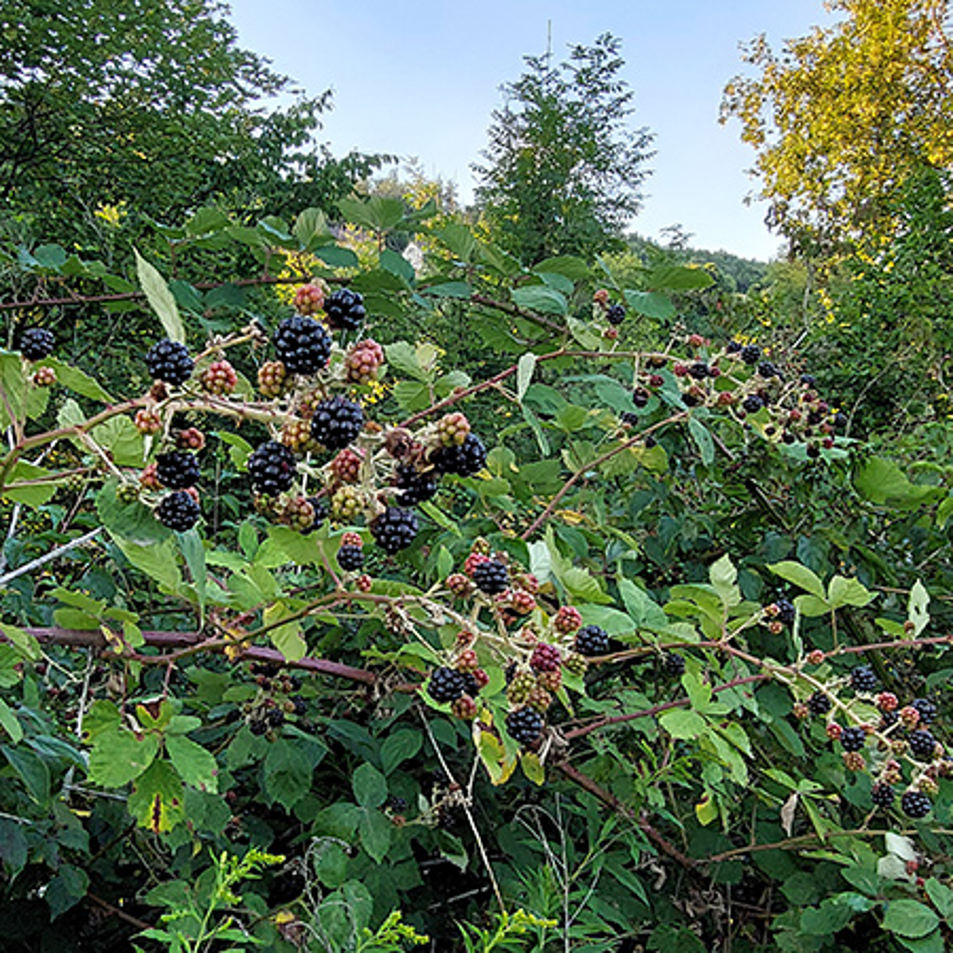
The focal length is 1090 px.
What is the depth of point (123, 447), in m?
0.44
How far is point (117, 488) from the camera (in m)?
0.42
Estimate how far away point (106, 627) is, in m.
0.52
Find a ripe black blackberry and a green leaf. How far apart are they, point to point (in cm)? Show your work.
Ripe black blackberry: pixel (301, 344), depth ≈ 38.9 cm
Green leaf: pixel (159, 299), depth ≈ 40.7 cm
Difference across the image ≈ 5.9 cm
Depth difference = 40.7 − 38.9 = 1.8 cm
Straight-line distance = √(difference across the image² + depth difference²) = √(5.9² + 1.8²) = 6.2 cm
